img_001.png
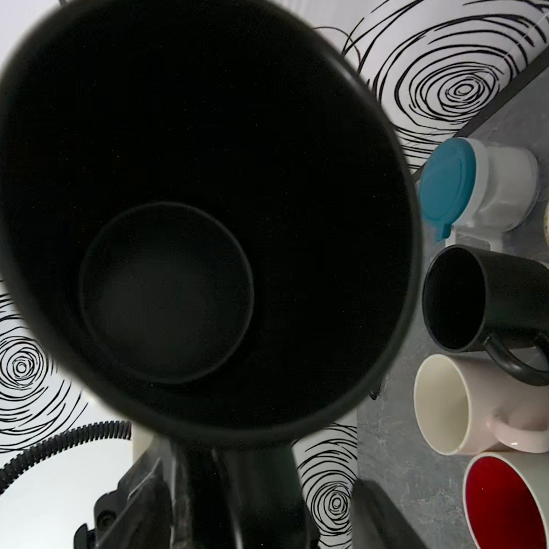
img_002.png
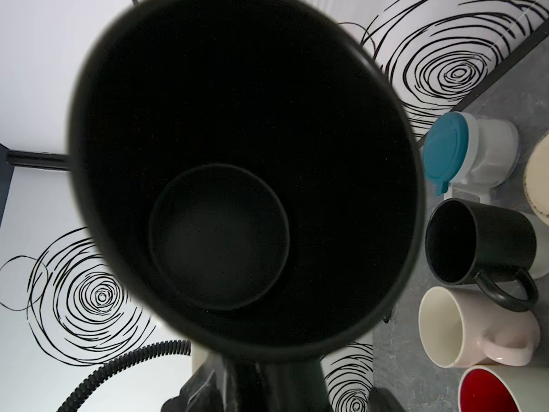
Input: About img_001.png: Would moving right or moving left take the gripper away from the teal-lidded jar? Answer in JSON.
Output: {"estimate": "left"}
